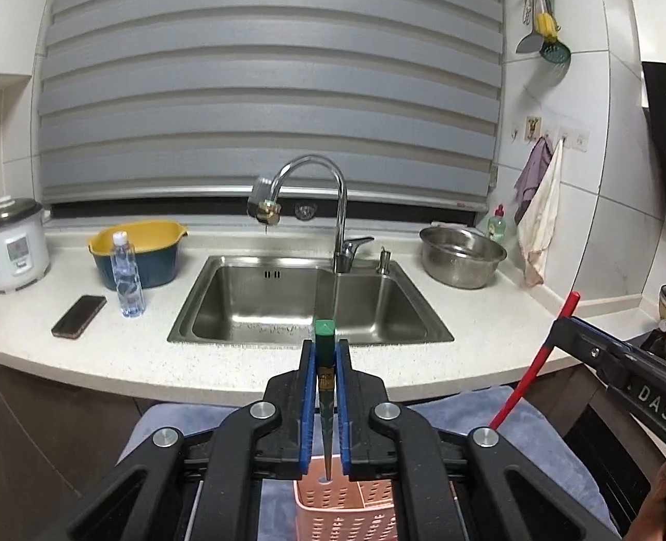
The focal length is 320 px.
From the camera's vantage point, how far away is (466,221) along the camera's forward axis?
113.3 centimetres

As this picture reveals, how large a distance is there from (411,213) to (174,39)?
3.253ft

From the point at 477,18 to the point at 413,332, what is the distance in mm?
1090

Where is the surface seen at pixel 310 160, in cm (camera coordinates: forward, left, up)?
(71.3, 5.1, 25.6)

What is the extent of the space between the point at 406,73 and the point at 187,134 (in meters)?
0.71

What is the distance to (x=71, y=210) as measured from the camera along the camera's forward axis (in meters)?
0.87

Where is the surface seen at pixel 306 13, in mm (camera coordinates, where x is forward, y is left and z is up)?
(728, 76, 775)

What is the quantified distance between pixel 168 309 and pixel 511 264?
1004mm

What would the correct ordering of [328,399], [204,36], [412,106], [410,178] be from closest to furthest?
[328,399], [204,36], [412,106], [410,178]

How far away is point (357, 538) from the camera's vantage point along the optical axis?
25.3 cm

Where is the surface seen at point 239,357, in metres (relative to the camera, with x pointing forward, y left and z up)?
(0.523, 0.162, -0.151)

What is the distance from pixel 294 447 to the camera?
6.9 centimetres

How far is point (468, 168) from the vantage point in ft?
3.31

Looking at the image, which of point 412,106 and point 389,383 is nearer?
point 389,383

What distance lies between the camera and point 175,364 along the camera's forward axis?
18.83 inches

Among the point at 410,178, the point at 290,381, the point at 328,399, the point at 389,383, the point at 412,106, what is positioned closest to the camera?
the point at 290,381

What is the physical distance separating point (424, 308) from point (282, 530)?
1.909 feet

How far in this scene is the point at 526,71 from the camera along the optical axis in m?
0.75

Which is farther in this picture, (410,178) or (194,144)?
(410,178)

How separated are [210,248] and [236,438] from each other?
37.28 inches

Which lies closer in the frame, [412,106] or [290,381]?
[290,381]

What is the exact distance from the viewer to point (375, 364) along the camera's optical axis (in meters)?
0.54

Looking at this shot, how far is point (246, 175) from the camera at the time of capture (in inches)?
36.23
